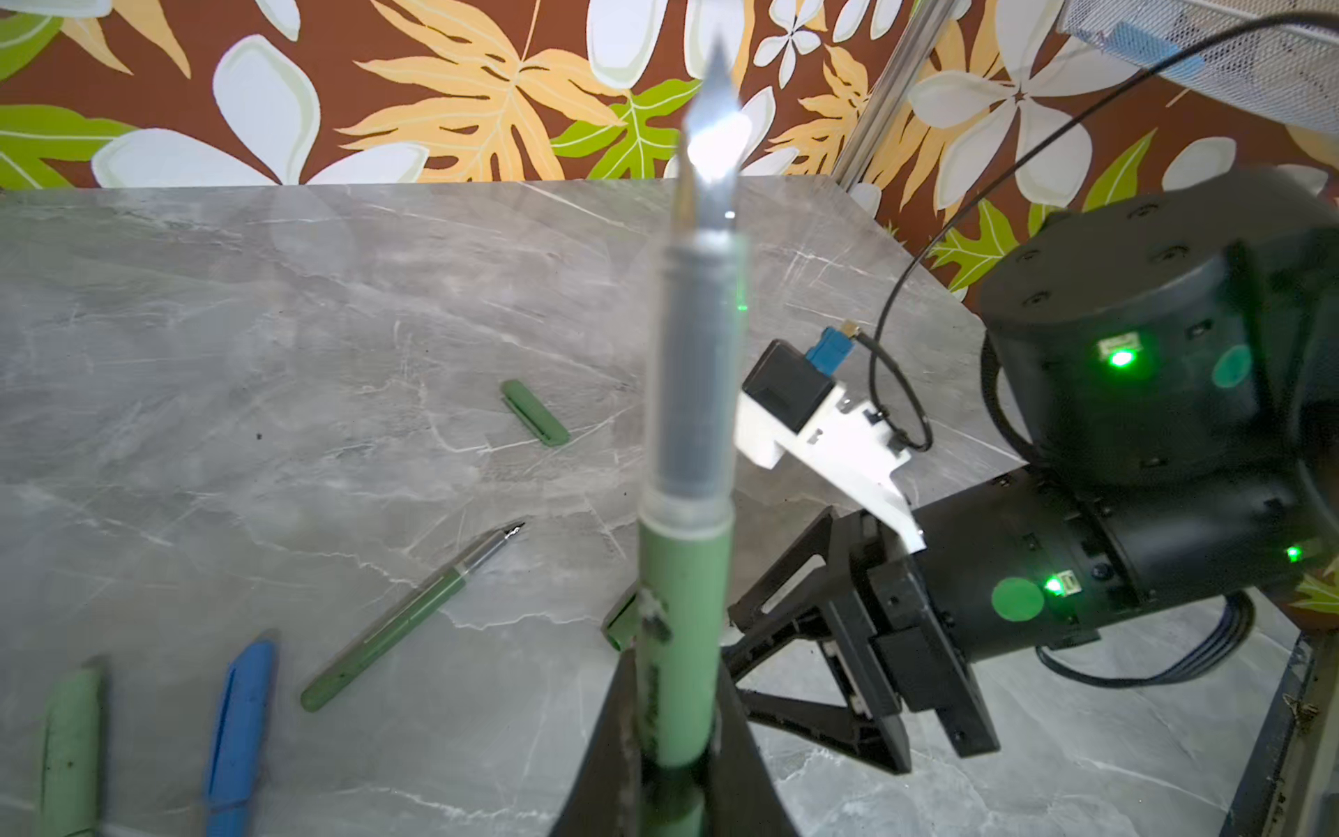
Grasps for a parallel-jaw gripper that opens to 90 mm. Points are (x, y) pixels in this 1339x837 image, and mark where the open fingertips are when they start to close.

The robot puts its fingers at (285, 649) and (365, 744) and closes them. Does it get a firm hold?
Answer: No

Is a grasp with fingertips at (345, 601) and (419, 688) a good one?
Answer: Yes

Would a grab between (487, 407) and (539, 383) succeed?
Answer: Yes

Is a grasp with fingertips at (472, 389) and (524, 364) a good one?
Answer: No

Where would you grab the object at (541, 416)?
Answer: [[504, 375], [574, 453]]

